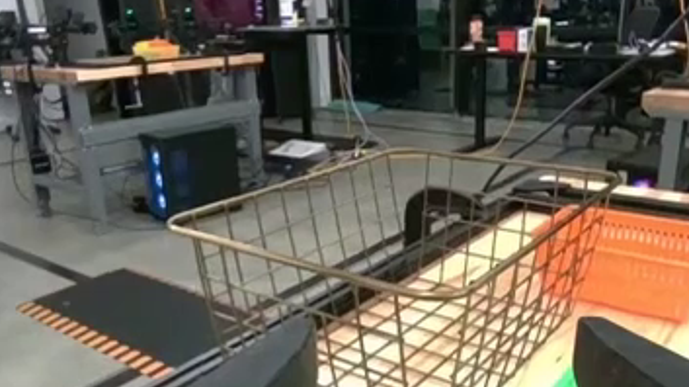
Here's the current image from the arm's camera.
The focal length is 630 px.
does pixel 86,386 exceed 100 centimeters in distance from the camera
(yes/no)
Yes.
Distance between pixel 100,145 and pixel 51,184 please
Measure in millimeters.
512 millimeters.
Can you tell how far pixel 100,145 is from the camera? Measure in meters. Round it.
3.29 meters.
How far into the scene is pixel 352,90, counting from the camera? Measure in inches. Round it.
203 inches.
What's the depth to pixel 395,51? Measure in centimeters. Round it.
495 centimeters.
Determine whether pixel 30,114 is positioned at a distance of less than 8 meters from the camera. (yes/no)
Yes.
